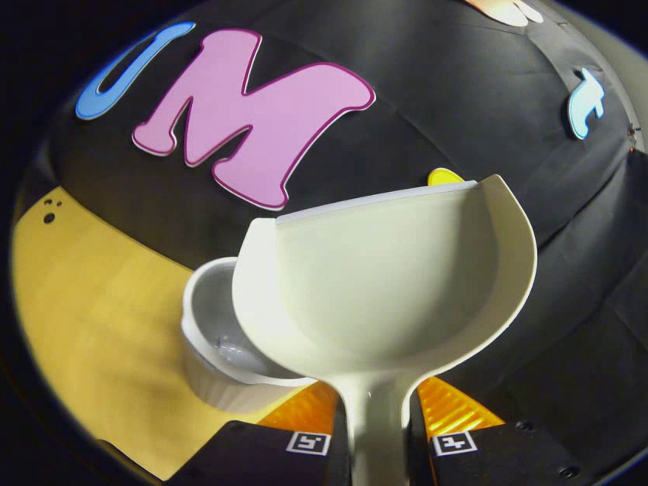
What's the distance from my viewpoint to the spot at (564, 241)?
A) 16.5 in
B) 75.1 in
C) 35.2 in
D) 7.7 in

A) 16.5 in

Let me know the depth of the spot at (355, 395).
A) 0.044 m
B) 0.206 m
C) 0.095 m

C) 0.095 m

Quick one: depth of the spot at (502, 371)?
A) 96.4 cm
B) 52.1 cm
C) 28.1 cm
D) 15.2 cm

B) 52.1 cm

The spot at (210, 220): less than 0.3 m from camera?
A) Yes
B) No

B) No

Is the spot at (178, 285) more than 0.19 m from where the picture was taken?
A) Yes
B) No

A) Yes

